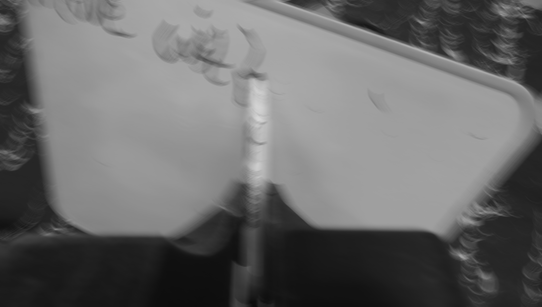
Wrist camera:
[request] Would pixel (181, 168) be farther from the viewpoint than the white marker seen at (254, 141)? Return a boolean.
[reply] true
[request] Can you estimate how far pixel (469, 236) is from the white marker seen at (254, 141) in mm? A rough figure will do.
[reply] 353 mm
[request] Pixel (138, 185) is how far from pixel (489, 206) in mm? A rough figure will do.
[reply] 433 mm
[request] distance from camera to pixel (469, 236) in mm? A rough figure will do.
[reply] 355 mm
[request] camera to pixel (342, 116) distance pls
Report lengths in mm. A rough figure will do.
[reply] 166 mm
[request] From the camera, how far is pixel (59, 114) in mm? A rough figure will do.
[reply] 234 mm
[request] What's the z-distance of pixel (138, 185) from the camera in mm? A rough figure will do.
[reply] 250 mm
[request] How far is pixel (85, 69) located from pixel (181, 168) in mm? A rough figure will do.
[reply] 101 mm
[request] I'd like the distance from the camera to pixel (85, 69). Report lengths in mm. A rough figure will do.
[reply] 202 mm
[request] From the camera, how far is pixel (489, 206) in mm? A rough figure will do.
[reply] 369 mm
